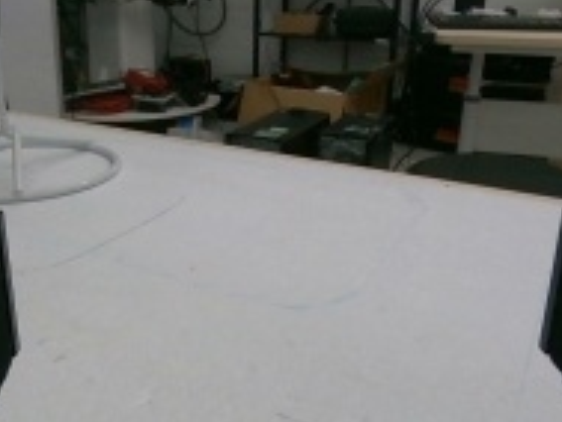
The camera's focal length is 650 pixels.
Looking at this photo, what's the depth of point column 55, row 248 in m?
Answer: Around 0.321 m.
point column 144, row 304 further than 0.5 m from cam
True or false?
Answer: false
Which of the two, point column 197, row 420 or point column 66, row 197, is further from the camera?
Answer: Point column 66, row 197 is more distant.
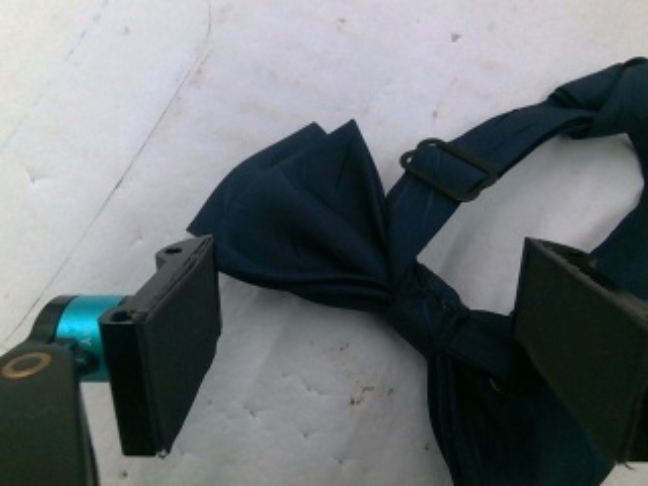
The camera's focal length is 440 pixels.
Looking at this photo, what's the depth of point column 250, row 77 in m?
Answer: Around 0.133 m.
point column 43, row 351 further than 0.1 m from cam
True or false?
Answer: false
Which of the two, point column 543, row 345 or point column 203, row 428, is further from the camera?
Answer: Point column 203, row 428 is more distant.
